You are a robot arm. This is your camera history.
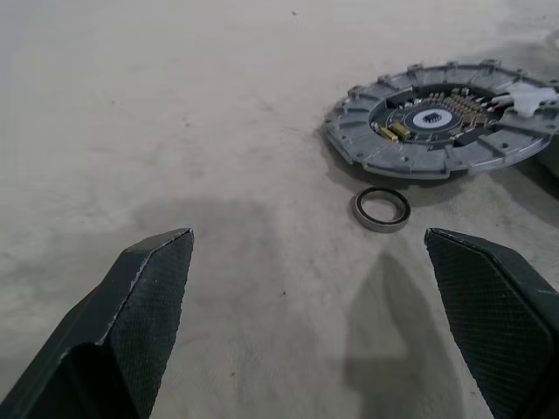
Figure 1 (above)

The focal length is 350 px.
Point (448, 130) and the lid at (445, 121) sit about 0.3 in from each other.
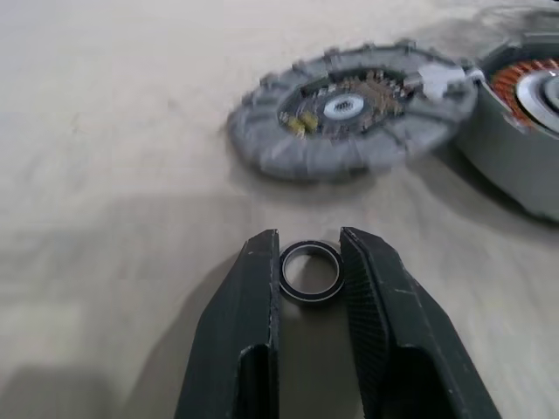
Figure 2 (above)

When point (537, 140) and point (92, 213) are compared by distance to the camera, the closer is point (537, 140).
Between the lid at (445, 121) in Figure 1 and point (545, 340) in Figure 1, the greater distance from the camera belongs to the lid at (445, 121) in Figure 1.
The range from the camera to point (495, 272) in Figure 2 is 4.0 in.
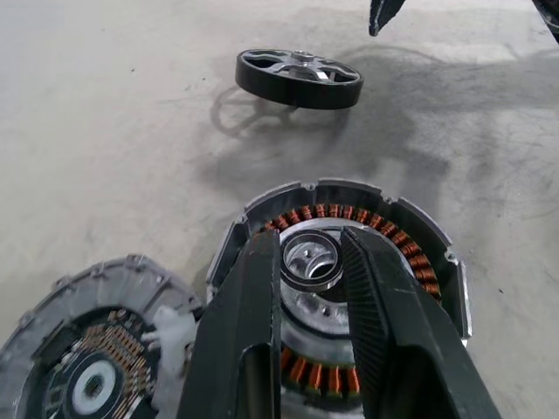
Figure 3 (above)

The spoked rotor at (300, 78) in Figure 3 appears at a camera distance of 7.8 in.
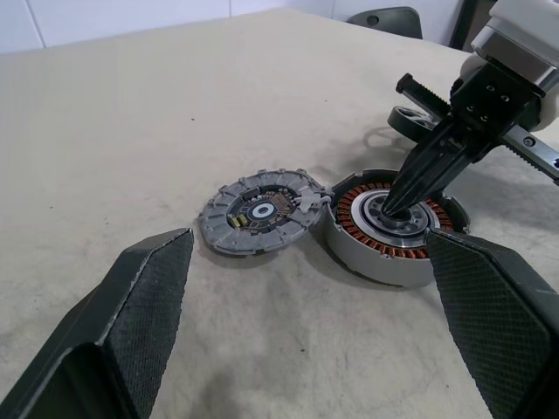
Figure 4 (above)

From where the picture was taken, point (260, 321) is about 7.7 in away.
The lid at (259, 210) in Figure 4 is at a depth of 9.8 in.
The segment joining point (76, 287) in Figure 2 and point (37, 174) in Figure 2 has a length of 2.4 in.
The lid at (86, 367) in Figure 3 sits 4.8 in from the camera.
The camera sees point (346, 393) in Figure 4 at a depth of 6.5 in.
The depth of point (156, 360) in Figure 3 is 4.5 in.
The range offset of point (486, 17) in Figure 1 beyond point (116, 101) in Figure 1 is 3.2 in.
